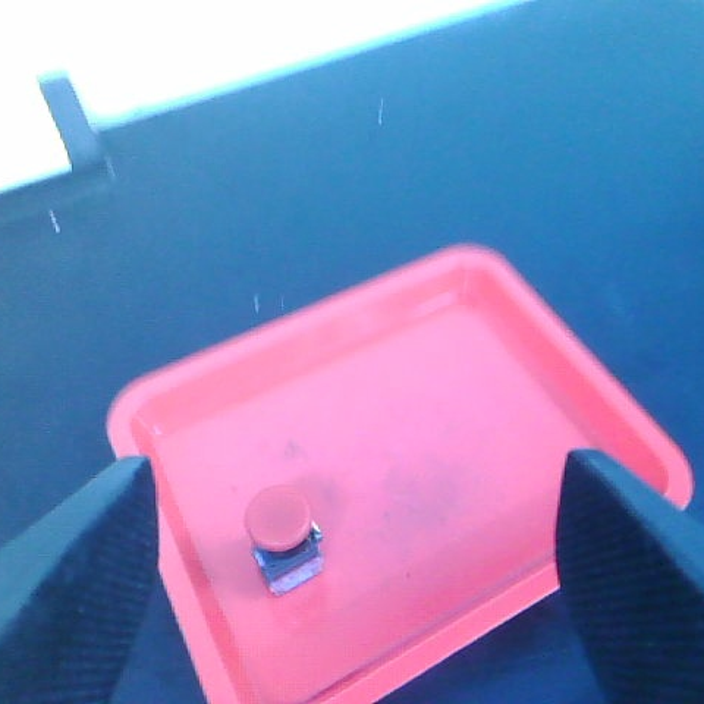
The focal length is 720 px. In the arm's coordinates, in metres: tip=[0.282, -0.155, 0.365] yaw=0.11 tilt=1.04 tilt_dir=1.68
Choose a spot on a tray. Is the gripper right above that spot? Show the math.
Tray: at (423, 399)
Spot straight below the gripper: below the picture
Offset right in the picture ~ 0.050 m
Offset up in the picture ~ 0.237 m
Picture right, in the arm's axes = (cos(yaw), sin(yaw)) = (cos(0.11), sin(0.11)) = (0.994, 0.110)
Picture up, in the arm's axes = (-sin(yaw), cos(yaw)) = (-0.110, 0.994)
Move = offset right * picture right + offset up * picture up = 0.050 * (0.994, 0.110) + 0.237 * (-0.110, 0.994) = (0.024, 0.241) m
Goal = tip + move = (0.282, -0.155) + (0.024, 0.241) = (0.306, 0.086) m
Distance to move = sqrt(0.024**2 + 0.241**2) = 0.242 m
Lined up (within 0.02 m)? 0.242 >= 0.02, so no
